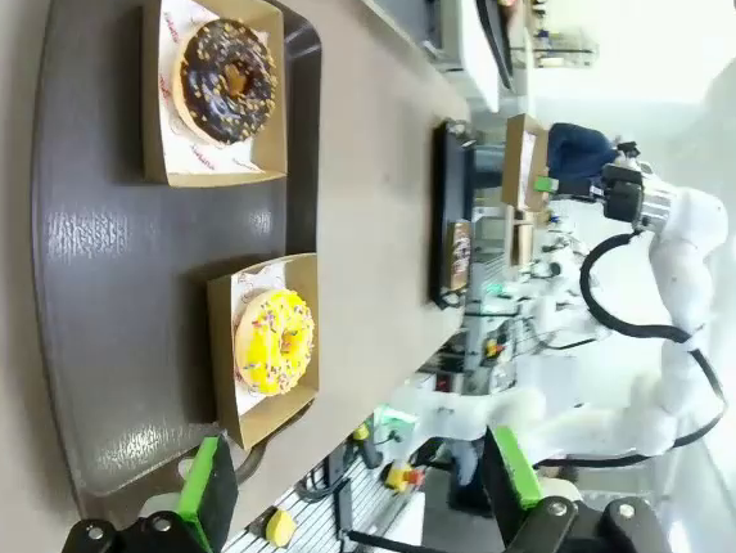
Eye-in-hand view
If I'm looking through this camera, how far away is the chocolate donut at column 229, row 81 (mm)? 303mm.
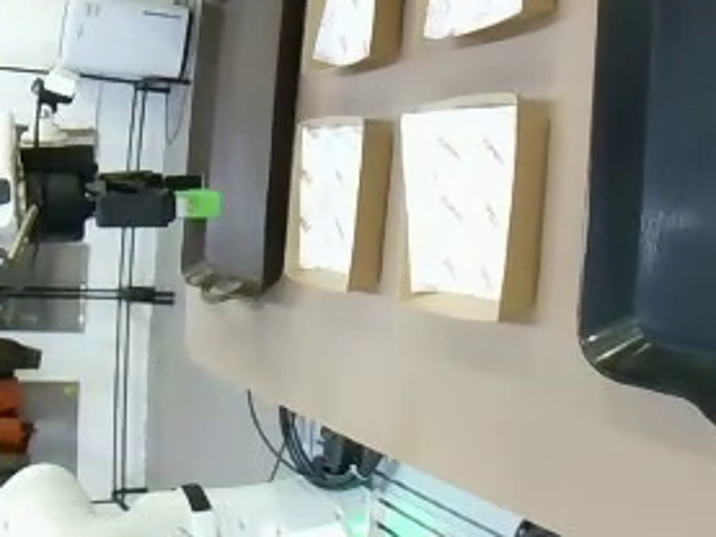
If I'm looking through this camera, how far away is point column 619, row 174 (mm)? 501mm.
